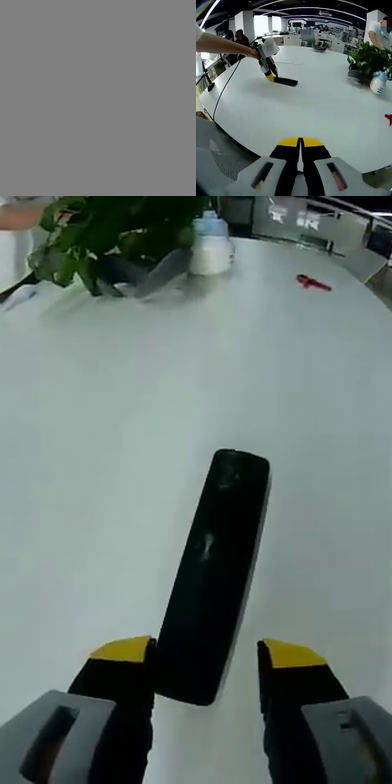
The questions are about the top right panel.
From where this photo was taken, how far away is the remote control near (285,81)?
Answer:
421 mm.
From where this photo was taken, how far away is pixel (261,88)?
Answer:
405 mm.
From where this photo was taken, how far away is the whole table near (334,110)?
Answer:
297 mm.
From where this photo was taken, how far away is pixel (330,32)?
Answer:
3716 mm.
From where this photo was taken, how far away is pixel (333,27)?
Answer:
3426 mm.
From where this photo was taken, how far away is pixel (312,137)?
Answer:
234 mm.
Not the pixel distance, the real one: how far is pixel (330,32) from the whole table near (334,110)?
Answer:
5624 mm.
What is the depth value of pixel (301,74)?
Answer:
477 mm.
